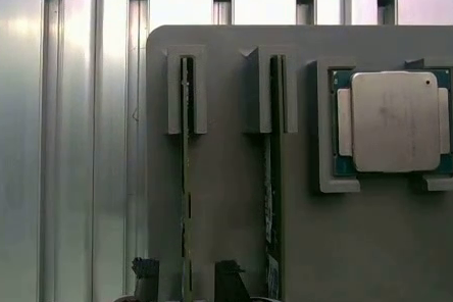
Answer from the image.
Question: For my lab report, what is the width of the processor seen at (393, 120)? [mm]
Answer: 50 millimeters

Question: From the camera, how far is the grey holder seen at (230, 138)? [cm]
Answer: 18.1 centimeters

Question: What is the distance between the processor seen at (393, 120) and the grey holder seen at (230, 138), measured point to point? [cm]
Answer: 6.9 centimeters

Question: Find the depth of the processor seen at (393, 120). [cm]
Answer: 16.9 centimeters

